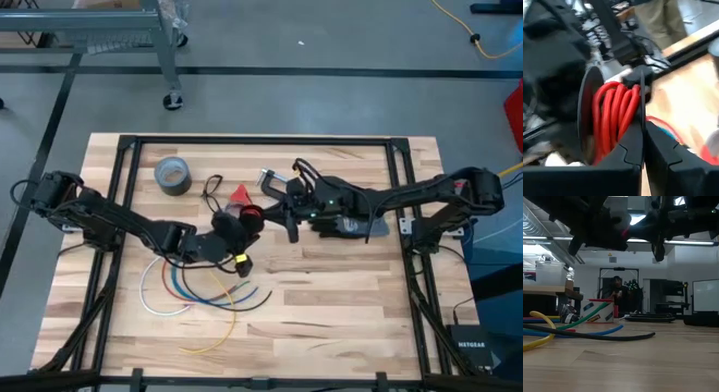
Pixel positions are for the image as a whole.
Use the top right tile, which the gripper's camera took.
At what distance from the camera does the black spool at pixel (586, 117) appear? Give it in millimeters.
104mm.
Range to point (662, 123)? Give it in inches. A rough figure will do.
15in.
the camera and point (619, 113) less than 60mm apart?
Nope.
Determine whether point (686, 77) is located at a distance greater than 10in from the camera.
Yep.
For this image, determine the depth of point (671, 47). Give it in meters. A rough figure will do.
0.66m.
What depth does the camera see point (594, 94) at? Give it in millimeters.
115mm.
